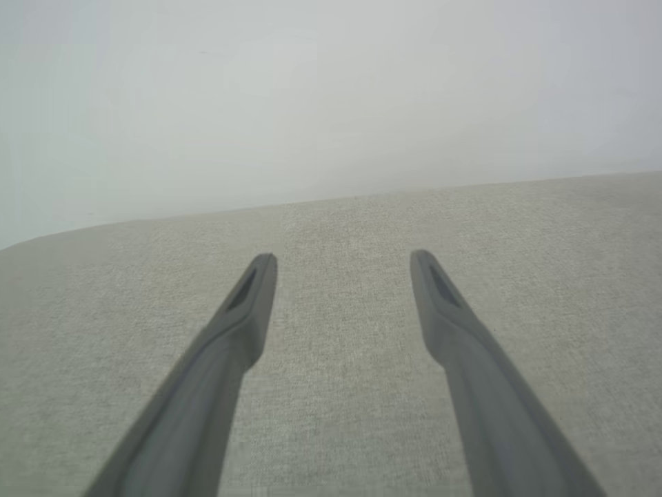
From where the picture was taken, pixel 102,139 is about 21.7 in away.
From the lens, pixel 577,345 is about 7.5 in away.
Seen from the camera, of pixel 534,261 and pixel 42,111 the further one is pixel 42,111.
